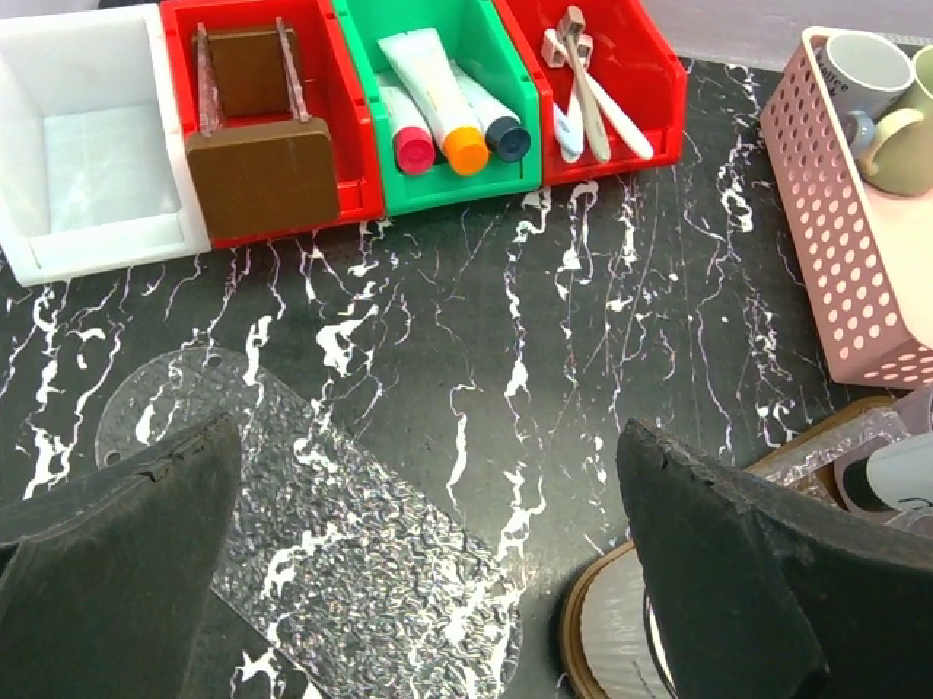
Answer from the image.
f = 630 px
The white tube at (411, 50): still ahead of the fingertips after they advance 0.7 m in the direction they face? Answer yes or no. No.
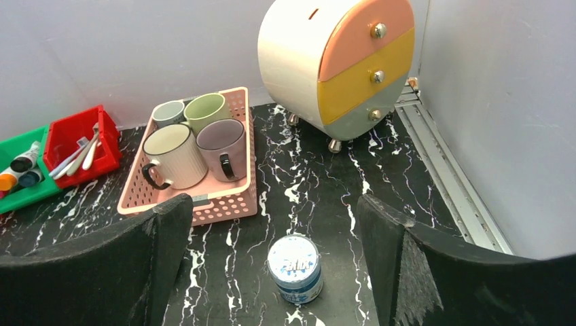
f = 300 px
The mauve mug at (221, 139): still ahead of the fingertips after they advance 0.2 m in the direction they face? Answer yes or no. Yes.
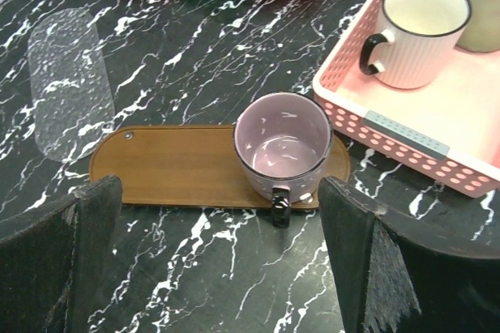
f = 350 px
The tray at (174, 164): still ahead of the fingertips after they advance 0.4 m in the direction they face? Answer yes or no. No.
